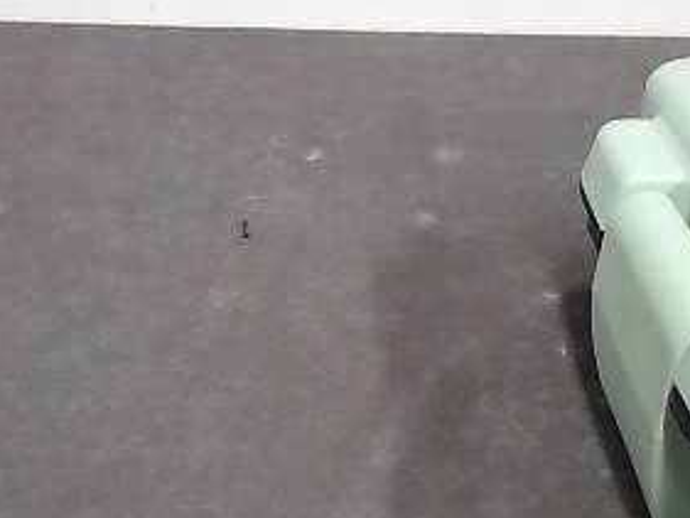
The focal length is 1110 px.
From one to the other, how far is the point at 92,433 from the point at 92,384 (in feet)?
0.087

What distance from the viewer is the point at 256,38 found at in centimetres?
69.3

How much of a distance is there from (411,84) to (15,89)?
8.19 inches

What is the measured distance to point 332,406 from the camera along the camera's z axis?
0.352 m

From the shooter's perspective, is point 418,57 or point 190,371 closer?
point 190,371

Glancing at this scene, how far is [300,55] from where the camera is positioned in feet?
2.183

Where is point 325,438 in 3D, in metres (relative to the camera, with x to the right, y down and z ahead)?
(-0.006, 0.055, 0.337)

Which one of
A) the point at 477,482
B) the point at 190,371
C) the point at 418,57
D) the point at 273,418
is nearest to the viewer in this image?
the point at 477,482

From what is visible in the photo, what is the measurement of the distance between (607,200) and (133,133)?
28.5 centimetres

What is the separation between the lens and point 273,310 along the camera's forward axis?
40.5 centimetres

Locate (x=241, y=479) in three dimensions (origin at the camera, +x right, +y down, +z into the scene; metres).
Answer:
(-0.030, 0.064, 0.320)

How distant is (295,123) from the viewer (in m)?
0.568

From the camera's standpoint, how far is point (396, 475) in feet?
1.056

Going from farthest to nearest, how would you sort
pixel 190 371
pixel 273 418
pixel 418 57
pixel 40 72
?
pixel 418 57 > pixel 40 72 > pixel 190 371 > pixel 273 418

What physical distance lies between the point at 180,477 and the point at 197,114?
0.293 m

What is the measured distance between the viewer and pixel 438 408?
353 millimetres

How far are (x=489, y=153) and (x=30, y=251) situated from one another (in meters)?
0.220

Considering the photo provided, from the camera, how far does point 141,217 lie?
47.1 centimetres

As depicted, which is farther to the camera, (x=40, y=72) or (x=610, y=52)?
(x=610, y=52)

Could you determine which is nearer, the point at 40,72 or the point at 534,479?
the point at 534,479

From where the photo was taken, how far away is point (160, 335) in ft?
1.272

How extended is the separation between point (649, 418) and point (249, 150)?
11.60 inches

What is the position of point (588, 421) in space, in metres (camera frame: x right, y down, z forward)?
(0.077, 0.051, 0.346)
